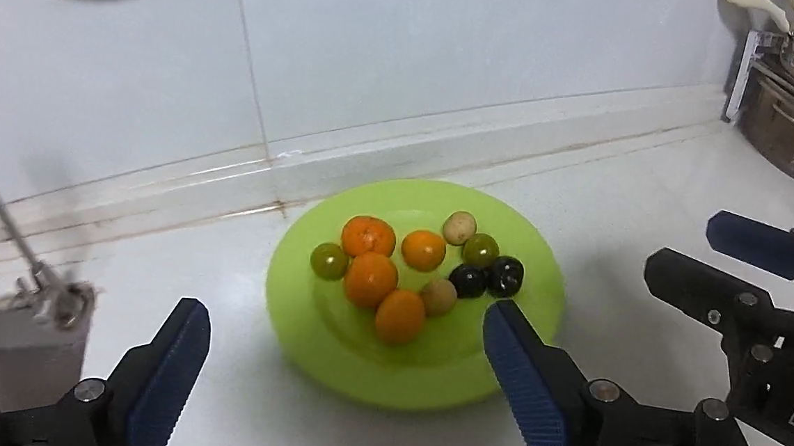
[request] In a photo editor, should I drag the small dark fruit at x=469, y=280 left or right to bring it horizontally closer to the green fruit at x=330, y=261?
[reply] Left
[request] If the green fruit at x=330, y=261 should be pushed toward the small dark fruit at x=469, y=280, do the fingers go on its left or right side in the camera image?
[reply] Left
